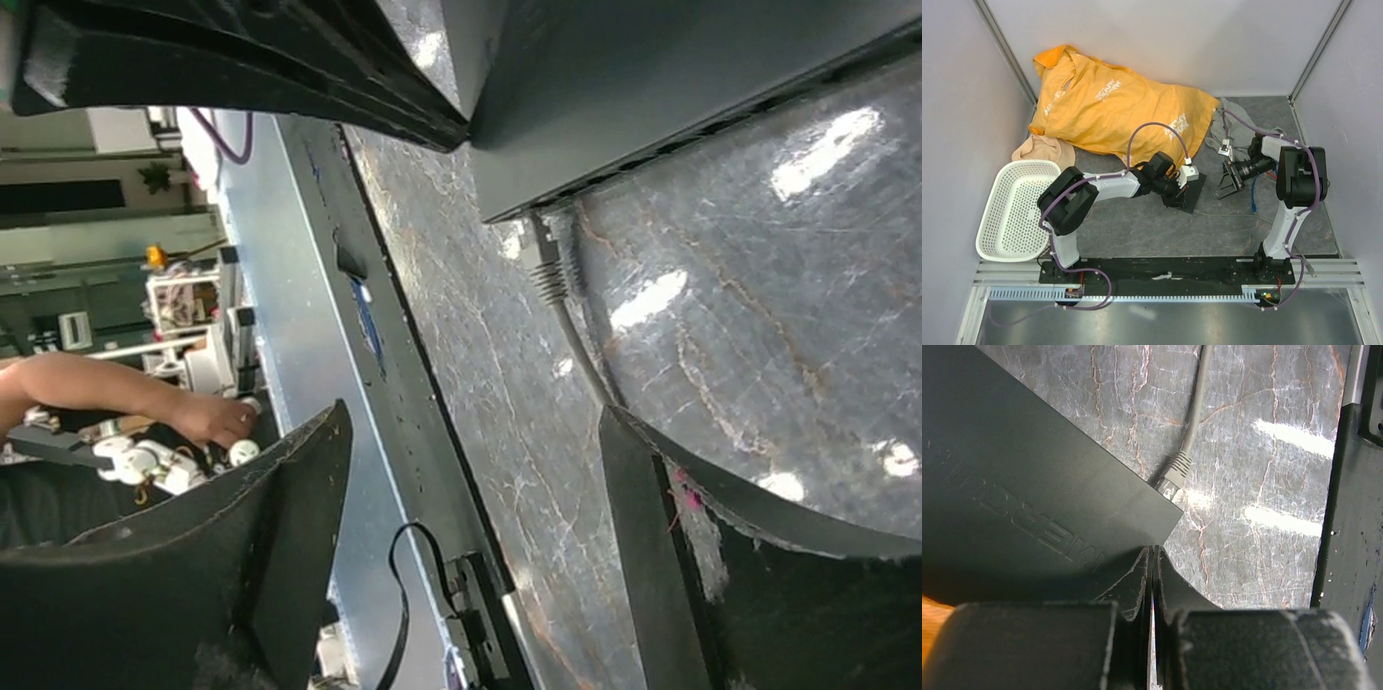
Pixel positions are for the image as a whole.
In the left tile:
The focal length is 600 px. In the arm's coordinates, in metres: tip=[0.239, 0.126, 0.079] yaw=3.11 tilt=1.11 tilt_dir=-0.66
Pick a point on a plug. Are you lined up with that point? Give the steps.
Plug: pixel (548, 264)
Spot straight below the gripper: (676, 371)
Gap right in the image ~ -0.051 m
Gap up in the image ~ 0.026 m
Image right, in the arm's axes = (cos(yaw), sin(yaw)) = (cos(3.11), sin(3.11)) = (-1.000, 0.032)
Image up, in the arm's axes = (-sin(yaw), cos(yaw)) = (-0.032, -1.000)
Move = gap right * image right + gap up * image up = -0.051 * (-1.000, 0.032) + 0.026 * (-0.032, -1.000) = (0.050, -0.028) m
New position = tip + move = (0.239, 0.126) + (0.050, -0.028) = (0.289, 0.098) m
Distance to move = sqrt(0.050**2 + (-0.028)**2) = 0.057 m
Lined up (within 0.02 m)? 0.057 >= 0.02, so no
